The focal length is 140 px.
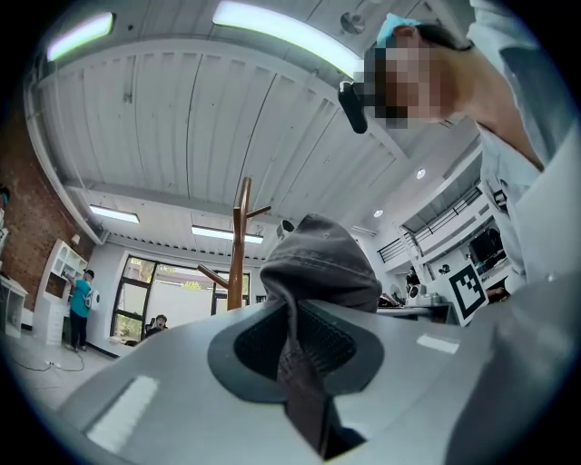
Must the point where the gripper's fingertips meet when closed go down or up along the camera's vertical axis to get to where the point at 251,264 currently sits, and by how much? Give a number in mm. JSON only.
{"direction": "down", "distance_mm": 876}

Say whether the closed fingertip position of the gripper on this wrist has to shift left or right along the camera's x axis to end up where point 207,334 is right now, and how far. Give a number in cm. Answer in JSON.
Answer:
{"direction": "left", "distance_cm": 5.0}

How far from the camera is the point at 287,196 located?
2172 millimetres

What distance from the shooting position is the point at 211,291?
331.1cm

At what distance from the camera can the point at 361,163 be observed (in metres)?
1.770

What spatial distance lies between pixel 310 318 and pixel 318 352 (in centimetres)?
2.7

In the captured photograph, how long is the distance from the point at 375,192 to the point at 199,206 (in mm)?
3008

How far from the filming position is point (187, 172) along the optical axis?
1533mm

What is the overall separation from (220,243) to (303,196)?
2341 millimetres

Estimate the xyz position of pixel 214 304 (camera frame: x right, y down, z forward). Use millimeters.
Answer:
(-2057, 1946, 3181)

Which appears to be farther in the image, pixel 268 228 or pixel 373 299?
pixel 268 228

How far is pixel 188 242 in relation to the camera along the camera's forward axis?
9.673ft

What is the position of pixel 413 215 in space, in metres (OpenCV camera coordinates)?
(1.233, -0.174, 1.101)

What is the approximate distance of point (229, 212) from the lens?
212.4 cm

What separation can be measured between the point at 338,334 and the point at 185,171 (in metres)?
2.243

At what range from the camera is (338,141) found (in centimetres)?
148.7

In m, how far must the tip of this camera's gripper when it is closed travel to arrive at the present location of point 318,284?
0.019

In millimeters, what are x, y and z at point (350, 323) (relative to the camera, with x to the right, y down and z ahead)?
(33, 50, 64)

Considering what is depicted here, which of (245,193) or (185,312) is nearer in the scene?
(245,193)

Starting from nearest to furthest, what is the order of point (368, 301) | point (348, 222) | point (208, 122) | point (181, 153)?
point (368, 301)
point (208, 122)
point (181, 153)
point (348, 222)

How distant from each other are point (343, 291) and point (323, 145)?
6.131 feet

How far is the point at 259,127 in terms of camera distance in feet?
4.201

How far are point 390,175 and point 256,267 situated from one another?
398.1 cm

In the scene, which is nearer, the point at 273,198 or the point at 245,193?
the point at 245,193

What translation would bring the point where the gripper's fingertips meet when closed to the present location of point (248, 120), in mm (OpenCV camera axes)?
(-465, -1267, 1084)

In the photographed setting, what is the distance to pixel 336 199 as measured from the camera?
2.341 meters

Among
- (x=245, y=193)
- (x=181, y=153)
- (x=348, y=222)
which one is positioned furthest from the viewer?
(x=348, y=222)
